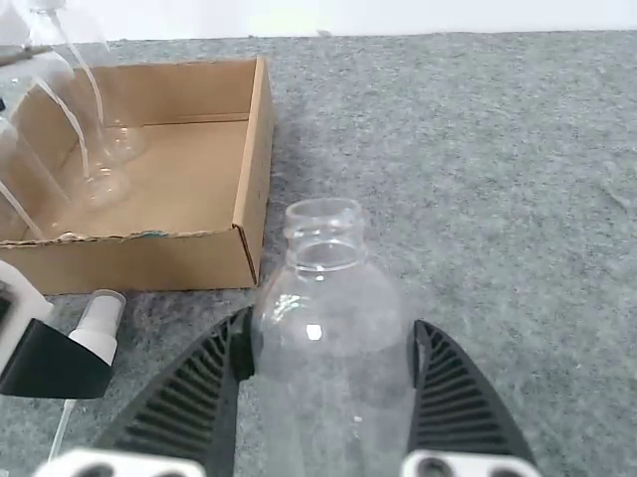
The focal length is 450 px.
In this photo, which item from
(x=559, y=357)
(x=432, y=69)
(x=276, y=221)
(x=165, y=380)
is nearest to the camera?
(x=165, y=380)

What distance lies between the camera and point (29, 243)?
0.220 meters

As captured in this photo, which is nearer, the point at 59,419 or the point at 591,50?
the point at 59,419

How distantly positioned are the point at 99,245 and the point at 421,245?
16.7 centimetres

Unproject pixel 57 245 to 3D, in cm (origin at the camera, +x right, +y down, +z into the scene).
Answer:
(-13.3, 0.3, 22.1)

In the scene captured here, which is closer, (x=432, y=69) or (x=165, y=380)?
(x=165, y=380)

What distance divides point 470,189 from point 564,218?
0.055 metres

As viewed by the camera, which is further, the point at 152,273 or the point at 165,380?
the point at 152,273

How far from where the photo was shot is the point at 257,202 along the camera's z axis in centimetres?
25.2

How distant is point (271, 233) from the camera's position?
272 mm

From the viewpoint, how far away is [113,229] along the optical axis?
28.2 cm

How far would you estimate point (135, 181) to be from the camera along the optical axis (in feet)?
1.011

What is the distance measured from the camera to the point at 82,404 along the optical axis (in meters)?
0.214

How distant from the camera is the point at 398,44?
414 mm

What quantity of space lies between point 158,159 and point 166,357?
15.7 cm

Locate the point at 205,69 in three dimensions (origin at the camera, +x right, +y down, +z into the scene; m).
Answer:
(-0.084, -0.118, 0.312)

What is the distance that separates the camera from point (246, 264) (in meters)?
0.231

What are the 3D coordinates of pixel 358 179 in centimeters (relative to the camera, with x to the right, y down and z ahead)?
(2.0, -3.9, 29.0)

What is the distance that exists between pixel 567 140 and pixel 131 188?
0.296 meters

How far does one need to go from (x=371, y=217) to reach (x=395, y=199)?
20mm

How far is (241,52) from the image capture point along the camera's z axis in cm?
43.7

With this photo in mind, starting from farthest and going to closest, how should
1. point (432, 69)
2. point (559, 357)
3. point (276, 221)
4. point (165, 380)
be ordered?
point (432, 69), point (276, 221), point (559, 357), point (165, 380)

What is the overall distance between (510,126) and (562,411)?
200 mm
